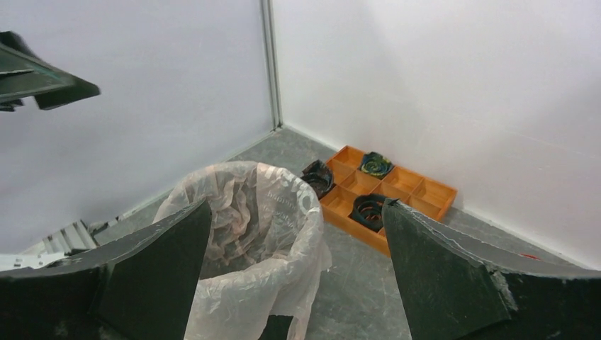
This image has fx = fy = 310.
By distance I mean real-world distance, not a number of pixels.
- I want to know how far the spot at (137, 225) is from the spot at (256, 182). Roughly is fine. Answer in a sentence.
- The distance from the spot at (137, 225) to the spot at (256, 182) is 48 cm.
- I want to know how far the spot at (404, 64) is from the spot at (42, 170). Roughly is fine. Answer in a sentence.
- The distance from the spot at (404, 64) to the spot at (42, 170) is 91 cm.
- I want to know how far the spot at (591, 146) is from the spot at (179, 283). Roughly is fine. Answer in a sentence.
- The distance from the spot at (591, 146) to the spot at (179, 283) is 76 cm.
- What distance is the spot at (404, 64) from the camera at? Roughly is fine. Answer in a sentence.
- Along the camera's viewing axis, the spot at (404, 64) is 76 cm out.
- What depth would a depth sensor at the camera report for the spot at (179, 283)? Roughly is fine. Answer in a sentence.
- The distance between the lens and the spot at (179, 283) is 11 cm.
